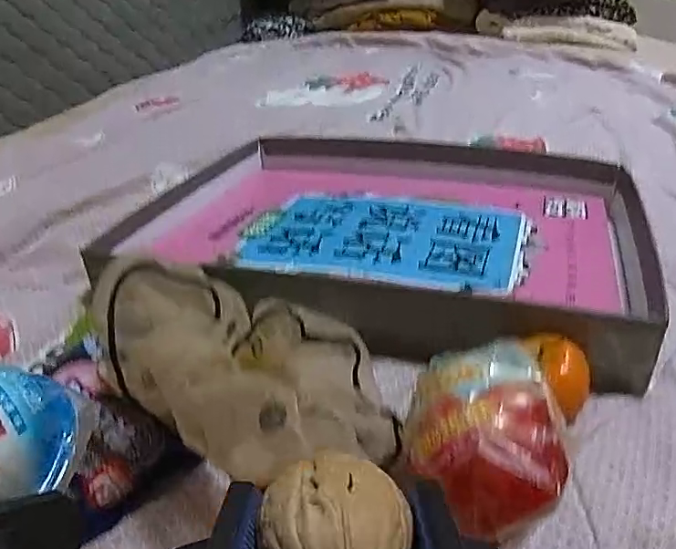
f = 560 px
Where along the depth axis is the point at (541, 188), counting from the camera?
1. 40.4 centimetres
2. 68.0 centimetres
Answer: 1.
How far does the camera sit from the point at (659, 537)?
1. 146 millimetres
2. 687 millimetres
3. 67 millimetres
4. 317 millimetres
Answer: 1.
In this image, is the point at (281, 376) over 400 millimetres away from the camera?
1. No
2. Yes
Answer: 1.
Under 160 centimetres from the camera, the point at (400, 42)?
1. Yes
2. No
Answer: 1.
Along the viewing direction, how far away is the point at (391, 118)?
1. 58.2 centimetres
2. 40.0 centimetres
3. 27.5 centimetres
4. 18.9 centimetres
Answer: 1.
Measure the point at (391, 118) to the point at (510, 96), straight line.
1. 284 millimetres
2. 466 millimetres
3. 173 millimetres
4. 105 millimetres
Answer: 3.
